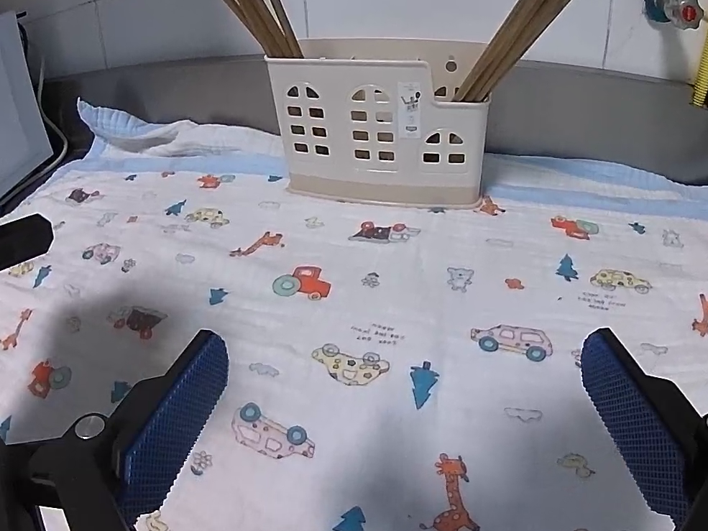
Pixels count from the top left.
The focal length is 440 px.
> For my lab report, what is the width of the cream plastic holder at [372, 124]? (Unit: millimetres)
187 mm
